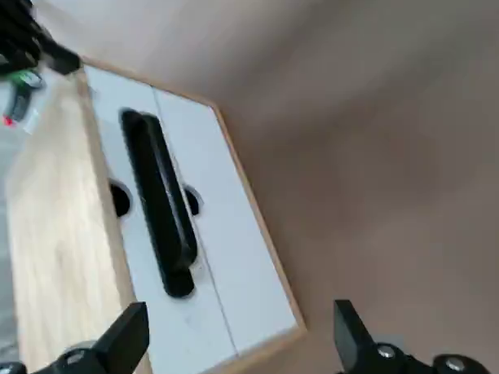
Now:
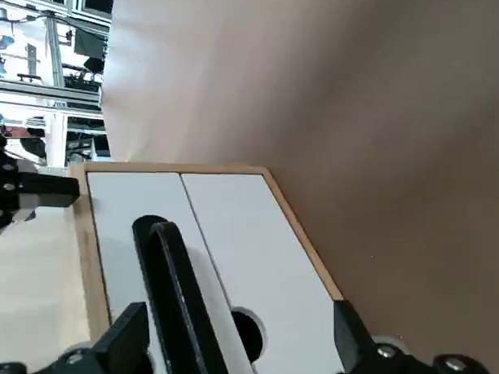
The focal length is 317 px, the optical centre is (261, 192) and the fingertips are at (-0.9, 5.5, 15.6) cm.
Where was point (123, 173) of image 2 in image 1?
[114, 75]
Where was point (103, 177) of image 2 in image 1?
[99, 74]
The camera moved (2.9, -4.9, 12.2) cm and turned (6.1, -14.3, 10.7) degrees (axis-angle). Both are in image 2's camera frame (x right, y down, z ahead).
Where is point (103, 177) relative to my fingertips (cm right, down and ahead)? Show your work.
In image 1: (99, 74)
Lens distortion: small
Without the rotation = (99, 74) rotated by (-6.1, 14.3, -10.7) degrees = (178, 141)
Disparity in x = 178 − 103 = 75 px
Pixels from centre = 178 − 261 = -83 px
Depth = (focal length × move right − pixels from centre × move ahead) ÷ disparity = (317 × 2.9 − (-83) × 12.2) ÷ 75 = (919.3 − (-1012.6)) ÷ 75 = 1931.9 ÷ 75 = 25.8 cm
Right of the camera = (x − centre x) × depth ÷ focal length = (103 − 261) × 25.8 ÷ 317 = -12.9 cm
Down from the camera = (y − centre y) × depth ÷ focal length = (177 − 192) × 25.8 ÷ 317 = -1.2 cm
Offset = (right, down, depth) − fingertips = (-12.9, -1.2, 25.8) − (-0.9, 5.5, 15.6) = (-12.0, -6.7, 10.2) cm
If I closed now, would that point be between the fingertips? no
